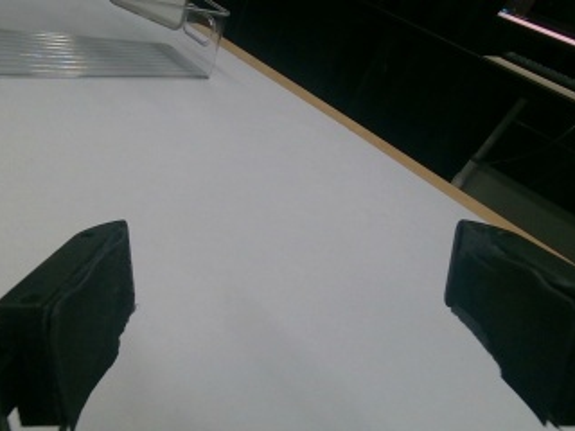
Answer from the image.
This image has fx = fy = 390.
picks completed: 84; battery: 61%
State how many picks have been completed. 84 picks
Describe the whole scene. A mostly empty white tabletop with a tan edge fills most of the view, with two dark gripper fingers reaching in from the sides. Clear, see-through items sit at the upper left. Beyond the table's edge the background is dark, with a thin glowing strip at the upper right.
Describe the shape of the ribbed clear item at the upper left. It is flat and straight-edged, with parallel ridges running along it.
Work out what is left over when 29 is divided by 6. The remainder is 5.
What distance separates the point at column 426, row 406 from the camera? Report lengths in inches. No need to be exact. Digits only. 8
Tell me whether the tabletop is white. Yes, the tabletop is white.
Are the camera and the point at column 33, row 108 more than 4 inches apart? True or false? true
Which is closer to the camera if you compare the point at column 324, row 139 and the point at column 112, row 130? point at column 112, row 130
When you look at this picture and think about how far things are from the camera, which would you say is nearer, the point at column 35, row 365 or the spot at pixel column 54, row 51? point at column 35, row 365
